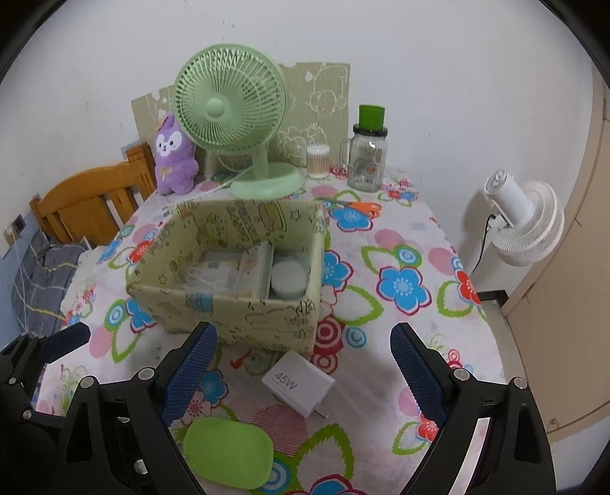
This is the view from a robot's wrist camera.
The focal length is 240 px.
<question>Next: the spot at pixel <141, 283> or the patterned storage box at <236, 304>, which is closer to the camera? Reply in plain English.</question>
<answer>The nearer one is the patterned storage box at <236, 304>.</answer>
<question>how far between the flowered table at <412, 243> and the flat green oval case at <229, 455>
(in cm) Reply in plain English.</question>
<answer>About 38.9 centimetres apart.</answer>
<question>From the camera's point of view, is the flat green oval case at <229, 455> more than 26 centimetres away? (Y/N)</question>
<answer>N.</answer>
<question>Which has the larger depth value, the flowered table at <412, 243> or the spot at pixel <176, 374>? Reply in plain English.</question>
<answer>I think the flowered table at <412, 243>.</answer>
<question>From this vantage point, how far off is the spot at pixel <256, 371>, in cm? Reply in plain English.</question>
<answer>Its depth is about 23.0 centimetres.</answer>
